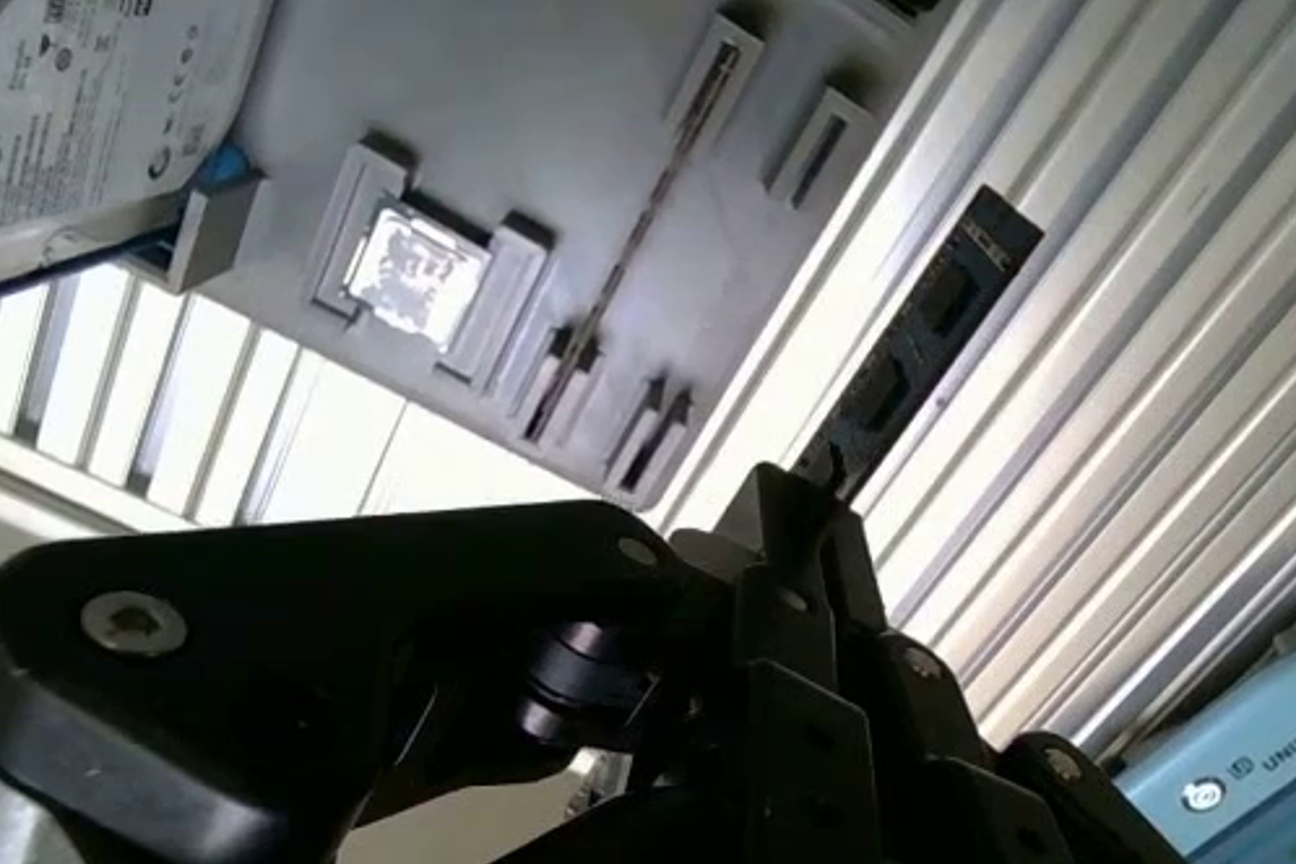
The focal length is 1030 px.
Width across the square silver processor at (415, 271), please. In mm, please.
36
